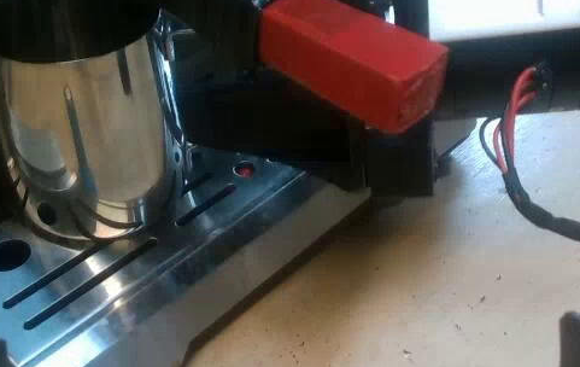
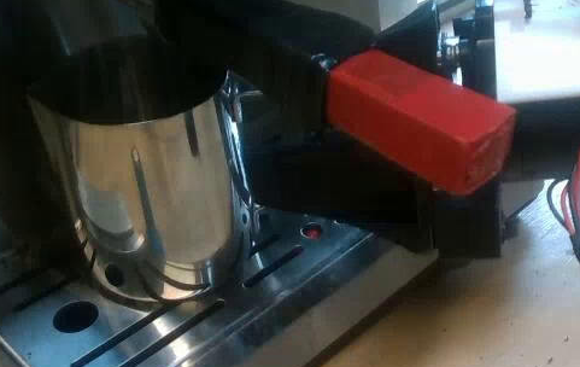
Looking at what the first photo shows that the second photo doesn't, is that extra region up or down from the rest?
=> Down
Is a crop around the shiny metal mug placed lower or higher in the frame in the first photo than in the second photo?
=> Higher
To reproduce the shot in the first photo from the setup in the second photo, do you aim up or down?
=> Down
